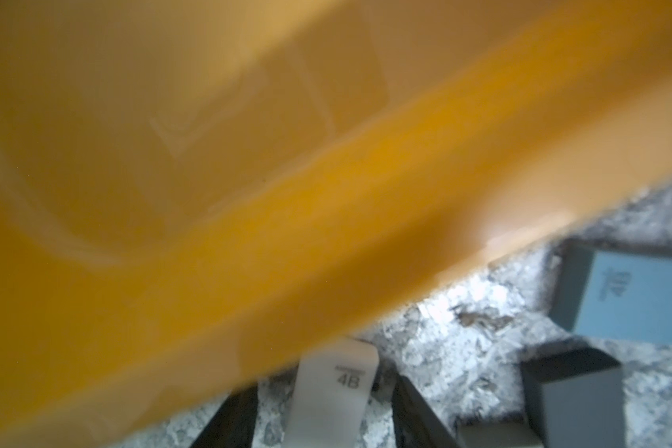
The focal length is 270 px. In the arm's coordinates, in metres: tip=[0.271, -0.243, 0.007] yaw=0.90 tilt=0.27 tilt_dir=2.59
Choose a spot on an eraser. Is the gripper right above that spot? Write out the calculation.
Eraser: pixel (321, 416)
Where the gripper would land: (319, 389)
Gap right in the image ≈ 0.001 m
Gap up in the image ≈ -0.003 m
Image right, in the arm's axes = (cos(yaw), sin(yaw)) = (cos(0.90), sin(0.90)) = (0.622, 0.783)
Image up, in the arm's axes = (-sin(yaw), cos(yaw)) = (-0.783, 0.622)
Move = gap right × image right + gap up × image up = 0.001 × (0.622, 0.783) + (-0.003) × (-0.783, 0.622) = (0.003, -0.001) m
New position = tip + move = (0.271, -0.243) + (0.003, -0.001) = (0.274, -0.244) m
Length of the move = √(0.003² + (-0.001)²) = 0.003 m
Lined up (within 0.02 m)? 0.003 < 0.02, so yes
